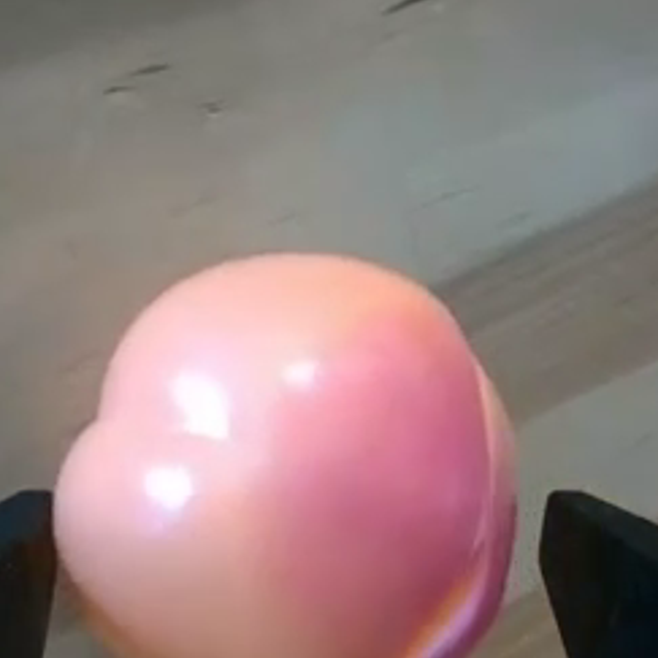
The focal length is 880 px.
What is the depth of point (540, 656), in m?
0.144
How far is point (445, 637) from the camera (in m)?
0.103
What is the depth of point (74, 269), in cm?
11.3
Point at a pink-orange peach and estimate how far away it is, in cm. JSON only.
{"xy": [282, 475], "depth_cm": 9.2}
